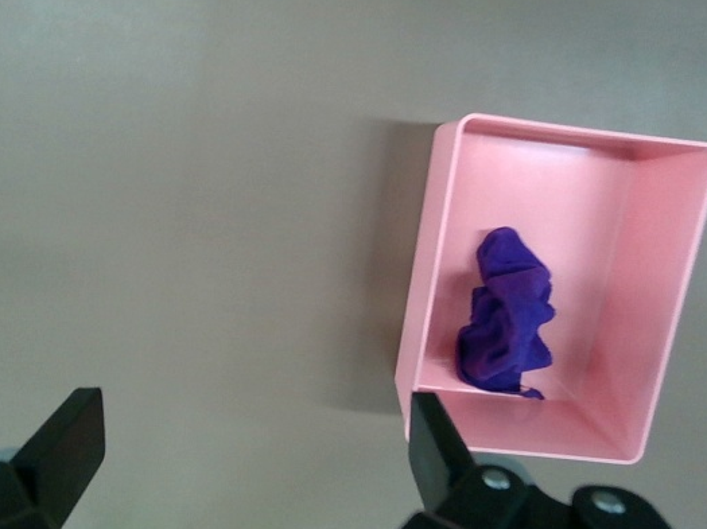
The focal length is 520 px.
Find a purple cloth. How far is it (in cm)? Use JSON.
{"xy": [501, 345], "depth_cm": 51.3}
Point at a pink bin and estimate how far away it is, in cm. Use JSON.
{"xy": [609, 205], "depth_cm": 56.9}
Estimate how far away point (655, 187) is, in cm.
52.9
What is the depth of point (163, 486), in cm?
62.4
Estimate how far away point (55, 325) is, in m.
0.582
